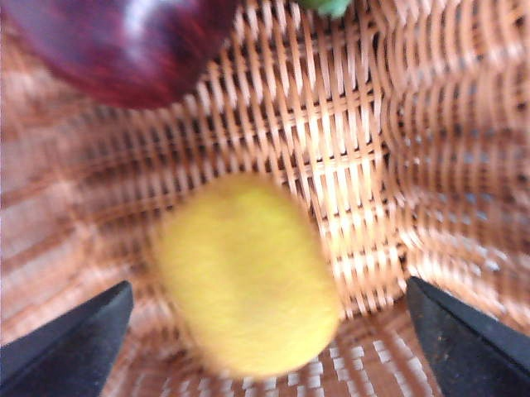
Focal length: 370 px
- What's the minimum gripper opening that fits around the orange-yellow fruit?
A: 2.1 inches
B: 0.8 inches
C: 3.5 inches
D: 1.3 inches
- A
